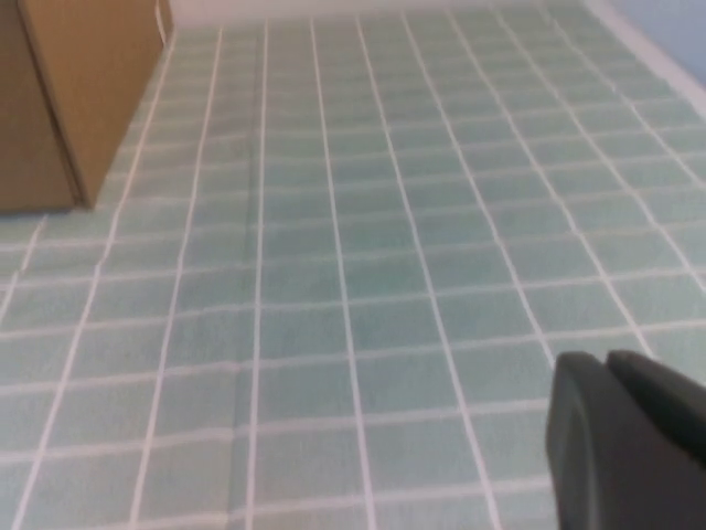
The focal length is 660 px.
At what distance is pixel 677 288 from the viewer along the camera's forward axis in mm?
361

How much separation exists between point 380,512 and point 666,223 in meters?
0.26

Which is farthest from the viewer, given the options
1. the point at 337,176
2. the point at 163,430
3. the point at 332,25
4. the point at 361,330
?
the point at 332,25

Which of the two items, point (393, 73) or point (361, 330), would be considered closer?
point (361, 330)

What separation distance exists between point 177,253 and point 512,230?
0.20 metres

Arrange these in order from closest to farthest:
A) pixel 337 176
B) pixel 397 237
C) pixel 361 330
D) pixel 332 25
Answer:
pixel 361 330, pixel 397 237, pixel 337 176, pixel 332 25

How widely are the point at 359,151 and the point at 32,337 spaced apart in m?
0.25

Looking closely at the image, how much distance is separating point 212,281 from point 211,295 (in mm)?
12

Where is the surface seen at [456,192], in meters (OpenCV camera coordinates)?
(0.074, -0.053, 0.443)

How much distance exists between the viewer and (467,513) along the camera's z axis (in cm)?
26.3

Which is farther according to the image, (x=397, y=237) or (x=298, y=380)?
(x=397, y=237)

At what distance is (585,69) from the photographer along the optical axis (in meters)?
0.59

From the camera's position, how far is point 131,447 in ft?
0.97

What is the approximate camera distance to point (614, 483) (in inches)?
2.77

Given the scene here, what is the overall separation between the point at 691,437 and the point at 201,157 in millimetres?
449

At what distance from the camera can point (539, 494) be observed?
0.881ft

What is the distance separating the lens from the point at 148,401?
1.039 feet

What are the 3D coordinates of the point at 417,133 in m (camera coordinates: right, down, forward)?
(0.056, -0.107, 0.509)

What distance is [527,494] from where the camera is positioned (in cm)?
26.9

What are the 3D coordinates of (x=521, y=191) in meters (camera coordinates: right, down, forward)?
(0.117, -0.053, 0.441)

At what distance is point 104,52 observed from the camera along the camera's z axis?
0.48 meters

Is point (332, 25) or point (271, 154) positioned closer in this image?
point (271, 154)
